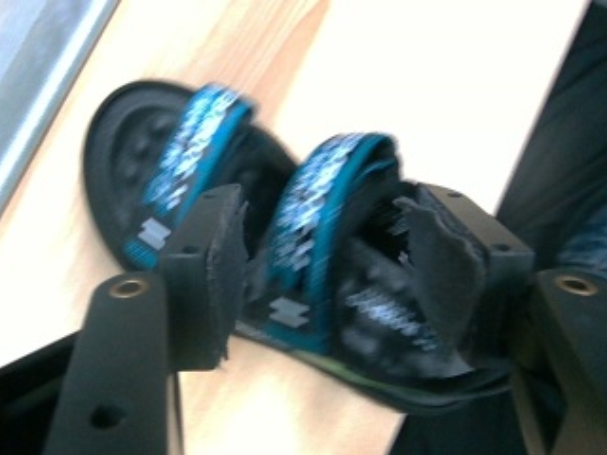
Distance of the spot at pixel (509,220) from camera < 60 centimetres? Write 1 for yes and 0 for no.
1
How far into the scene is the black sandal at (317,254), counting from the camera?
roughly 13.6 centimetres
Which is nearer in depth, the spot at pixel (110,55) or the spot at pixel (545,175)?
the spot at pixel (110,55)
